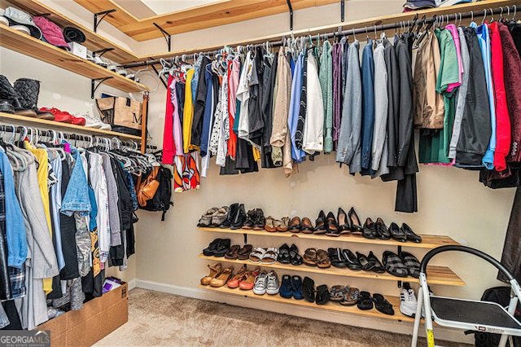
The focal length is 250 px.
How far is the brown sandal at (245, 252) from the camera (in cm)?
213.8
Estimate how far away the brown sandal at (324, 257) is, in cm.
190.5
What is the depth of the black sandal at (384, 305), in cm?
179.9
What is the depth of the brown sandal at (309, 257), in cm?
196.4
